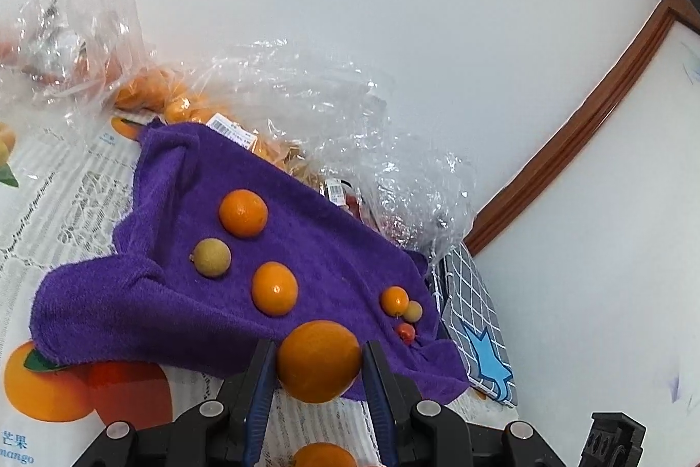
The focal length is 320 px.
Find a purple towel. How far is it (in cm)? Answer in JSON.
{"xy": [142, 302], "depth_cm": 11.9}
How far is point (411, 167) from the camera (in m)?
0.44
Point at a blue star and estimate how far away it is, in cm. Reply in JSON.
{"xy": [493, 369], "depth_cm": 44.0}
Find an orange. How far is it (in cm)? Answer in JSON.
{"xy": [319, 357], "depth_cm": 11.0}
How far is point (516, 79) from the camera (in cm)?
46.8
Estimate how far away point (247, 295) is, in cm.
21.6
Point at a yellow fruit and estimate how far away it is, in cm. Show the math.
Position in the image: (210, 257)
Edges: (197, 243), (225, 271)
Apparent size = √((225 - 197)² + (271 - 243)²) = 40 px
Physical size ≈ 2.5 cm
Distance = focal length · physical size / apparent size = 320 · 2.5 / 40 = 20.0 cm
